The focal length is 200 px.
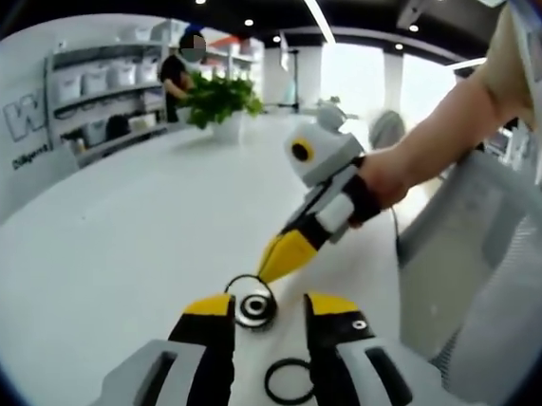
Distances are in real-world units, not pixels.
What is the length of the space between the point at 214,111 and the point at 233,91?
0.352ft

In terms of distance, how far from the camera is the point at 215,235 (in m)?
0.29

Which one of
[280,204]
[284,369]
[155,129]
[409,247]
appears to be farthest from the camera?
[155,129]

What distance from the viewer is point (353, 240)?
0.28 metres

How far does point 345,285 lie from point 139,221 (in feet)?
1.15

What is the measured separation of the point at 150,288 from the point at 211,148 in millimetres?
621

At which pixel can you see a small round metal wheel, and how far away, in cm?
(256, 307), 16.9 cm

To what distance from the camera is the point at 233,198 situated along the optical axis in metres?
0.39

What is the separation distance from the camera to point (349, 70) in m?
3.84

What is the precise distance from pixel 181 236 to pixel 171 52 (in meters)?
2.66

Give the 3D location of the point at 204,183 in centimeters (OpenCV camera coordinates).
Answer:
(-15.4, -4.5, 45.2)

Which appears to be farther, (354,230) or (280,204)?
(280,204)

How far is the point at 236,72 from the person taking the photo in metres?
3.32

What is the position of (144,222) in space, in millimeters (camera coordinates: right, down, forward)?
(-228, 36, 313)

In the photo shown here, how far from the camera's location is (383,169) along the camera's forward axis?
7.76 inches

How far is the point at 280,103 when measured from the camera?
1893 millimetres

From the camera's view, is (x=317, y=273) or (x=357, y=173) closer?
(x=357, y=173)

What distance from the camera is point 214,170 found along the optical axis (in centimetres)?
52.6
